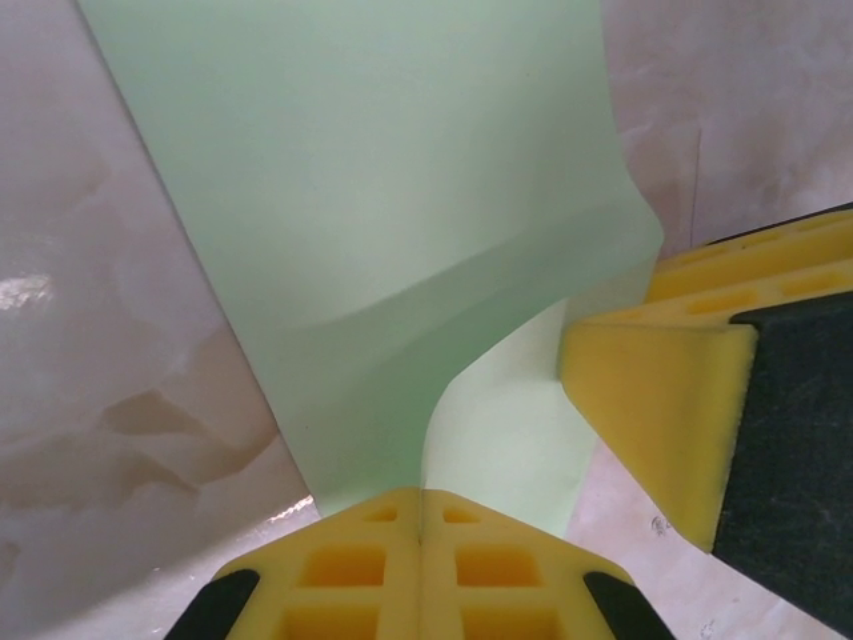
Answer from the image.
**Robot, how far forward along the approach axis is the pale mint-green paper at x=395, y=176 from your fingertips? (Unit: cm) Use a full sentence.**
Along the gripper's pointing direction, the pale mint-green paper lies ahead of the fingertips by 3.2 cm.

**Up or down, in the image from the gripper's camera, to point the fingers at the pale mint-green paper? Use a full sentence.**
In my own camera frame, to point at the pale mint-green paper I have to go up.

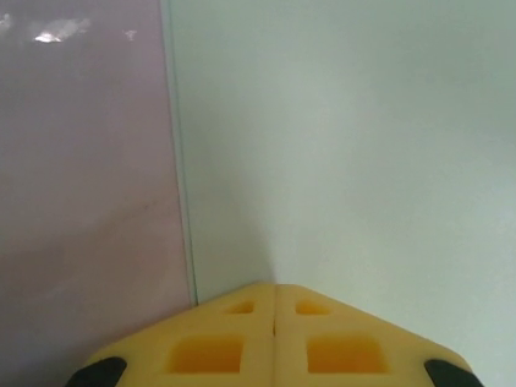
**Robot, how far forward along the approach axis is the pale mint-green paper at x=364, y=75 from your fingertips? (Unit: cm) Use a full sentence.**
Along the gripper's pointing direction, the pale mint-green paper lies ahead of the fingertips by 1.7 cm.

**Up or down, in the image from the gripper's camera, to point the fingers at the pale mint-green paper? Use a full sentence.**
In my own camera frame, to point at the pale mint-green paper I have to go up.

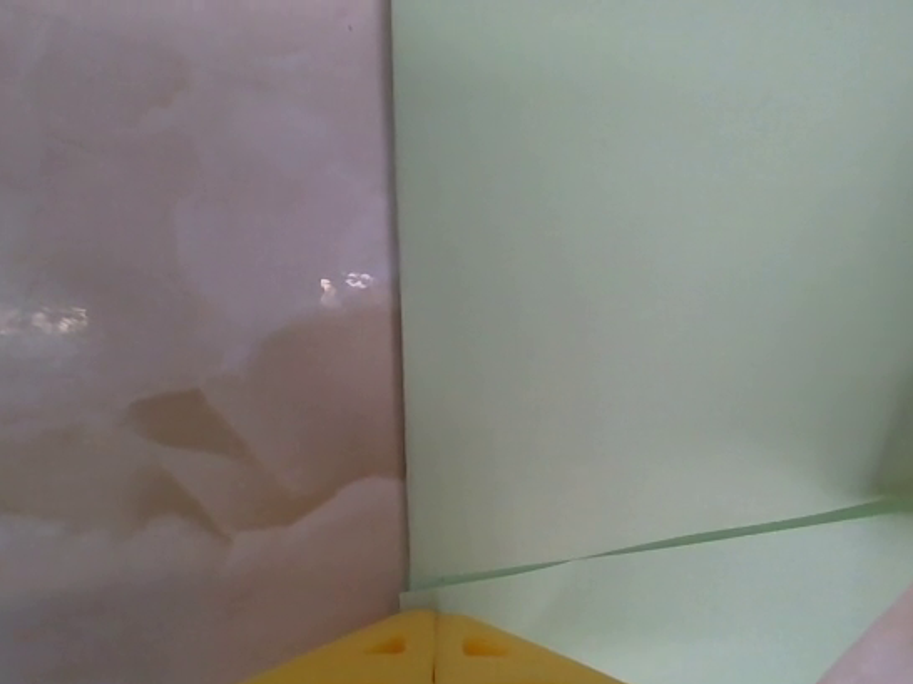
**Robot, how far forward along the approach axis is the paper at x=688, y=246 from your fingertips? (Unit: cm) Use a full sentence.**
Along the gripper's pointing direction, the paper at x=688, y=246 lies ahead of the fingertips by 3.0 cm.

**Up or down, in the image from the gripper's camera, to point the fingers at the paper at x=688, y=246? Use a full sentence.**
In my own camera frame, to point at the paper at x=688, y=246 I have to go up.

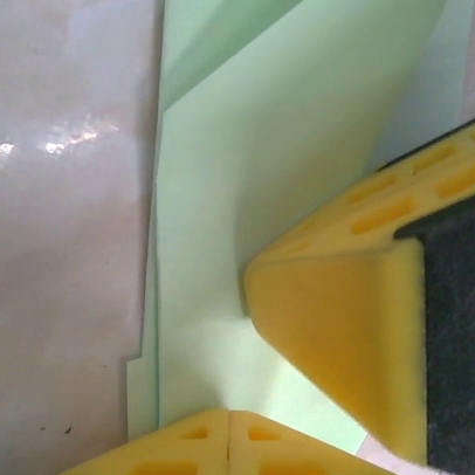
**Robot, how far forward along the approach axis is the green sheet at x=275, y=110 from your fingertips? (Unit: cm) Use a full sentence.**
Along the gripper's pointing direction, the green sheet at x=275, y=110 lies ahead of the fingertips by 2.3 cm.

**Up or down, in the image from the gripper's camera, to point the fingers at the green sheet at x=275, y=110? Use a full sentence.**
In my own camera frame, to point at the green sheet at x=275, y=110 I have to go up.

